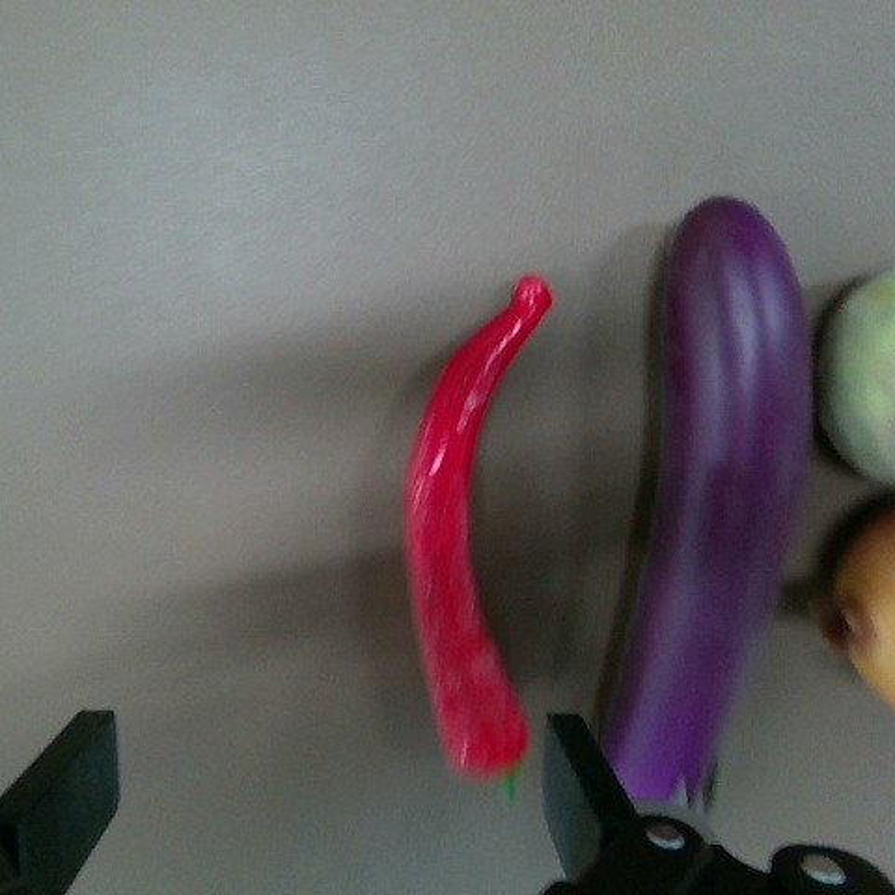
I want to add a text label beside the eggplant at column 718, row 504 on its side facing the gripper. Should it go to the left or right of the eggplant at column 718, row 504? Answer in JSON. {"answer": "left"}
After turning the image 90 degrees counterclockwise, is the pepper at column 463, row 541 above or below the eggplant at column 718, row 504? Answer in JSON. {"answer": "below"}
